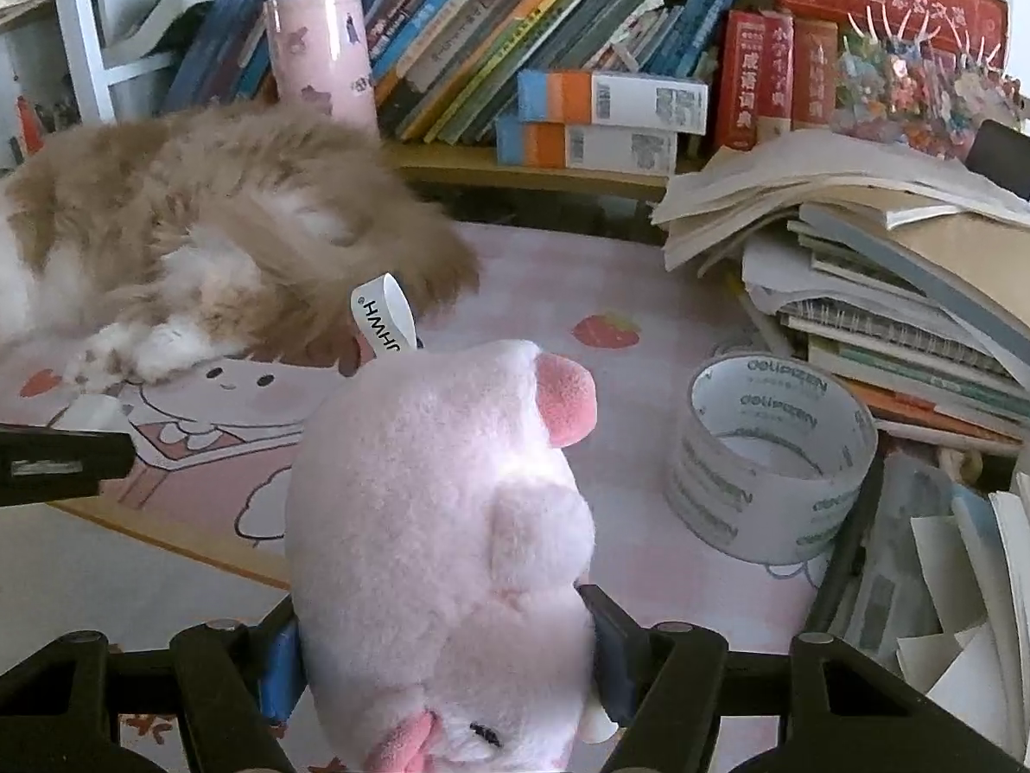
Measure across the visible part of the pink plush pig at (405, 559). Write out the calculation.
True size ≈ 5.5 cm
Endpoints: (288, 561), (592, 556)
Size in pixels = √((592 − 288)² + (561 − 556)²) = 304 px
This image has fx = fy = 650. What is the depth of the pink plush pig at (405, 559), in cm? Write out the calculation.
Distance from the camera = focal length × true size / size in pixels = 650 × 5.5 / 304 = 11.8 cm
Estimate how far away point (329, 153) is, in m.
0.424
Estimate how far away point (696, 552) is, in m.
0.236
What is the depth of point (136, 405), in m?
0.342
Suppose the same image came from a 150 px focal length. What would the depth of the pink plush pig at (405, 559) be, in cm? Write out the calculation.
Distance from the camera = focal length × true size / size in pixels = 150 × 5.5 / 304 = 2.7 cm
